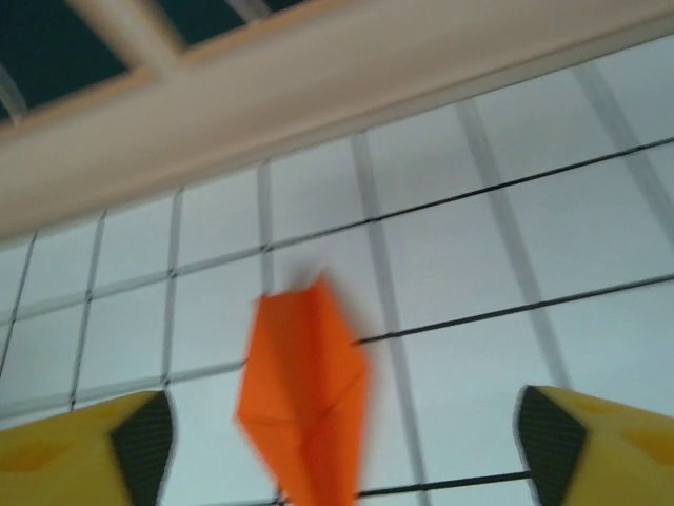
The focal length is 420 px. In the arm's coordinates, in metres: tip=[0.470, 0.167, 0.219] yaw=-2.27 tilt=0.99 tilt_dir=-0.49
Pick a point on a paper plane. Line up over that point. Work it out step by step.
Paper plane: pixel (305, 390)
Spot straight below the gripper: (444, 454)
Gap right in the picture: about -0.090 m
Gap up in the picture: about 0.045 m
Picture right, in the arm's axes = (cos(yaw), sin(yaw)) = (cos(-2.27), sin(-2.27)) = (-0.644, -0.765)
Picture up, in the arm's axes = (-sin(yaw), cos(yaw)) = (0.765, -0.644)
Move = gap right * picture right + gap up * picture up = -0.090 * (-0.644, -0.765) + 0.045 * (0.765, -0.644) = (0.092, 0.040) m
Goal = tip + move = (0.470, 0.167) + (0.092, 0.040) = (0.562, 0.207) m
Length of the move = sqrt(0.092^2 + 0.040^2) = 0.100 m
Already lined up (within 0.02 m)? 0.100 >= 0.02, so no
